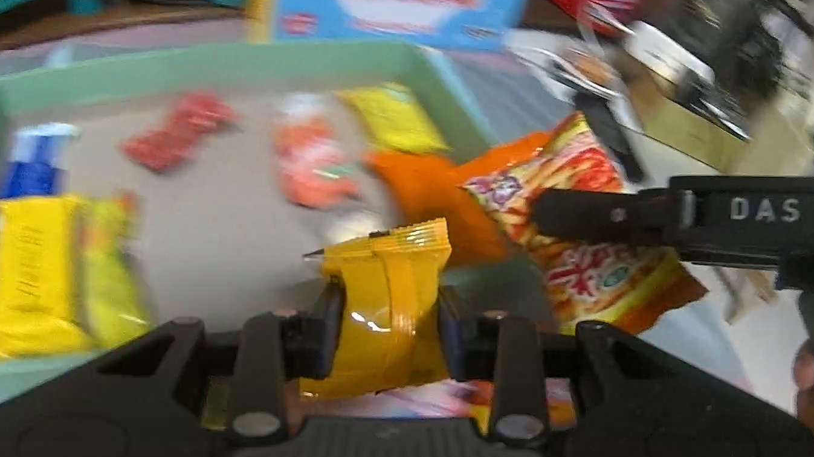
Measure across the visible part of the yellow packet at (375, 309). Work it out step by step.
Real span ≈ 5.1 cm
Opposite edges: (373, 392), (377, 235)
Apparent span = √((377 − 373)² + (392 − 235)²) = 157 px
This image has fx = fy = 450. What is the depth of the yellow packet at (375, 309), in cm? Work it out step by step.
Depth = focal length × real span ÷ apparent span = 450 × 5.1 ÷ 157 = 14.6 cm
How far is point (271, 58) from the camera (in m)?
0.37
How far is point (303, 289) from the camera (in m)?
0.28
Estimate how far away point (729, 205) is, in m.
0.11
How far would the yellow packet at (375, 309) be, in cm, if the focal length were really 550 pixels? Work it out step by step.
Depth = focal length × real span ÷ apparent span = 550 × 5.1 ÷ 157 = 17.9 cm
